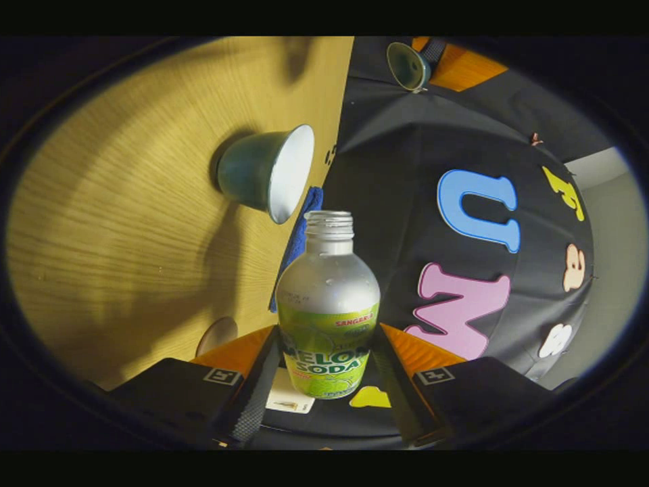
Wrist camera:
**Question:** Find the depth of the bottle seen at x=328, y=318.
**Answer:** 10.1cm

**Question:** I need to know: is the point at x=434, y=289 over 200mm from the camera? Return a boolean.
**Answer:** true

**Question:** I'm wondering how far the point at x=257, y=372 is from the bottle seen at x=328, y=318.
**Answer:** 5.0cm

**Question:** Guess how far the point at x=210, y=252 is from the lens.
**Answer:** 14.5cm

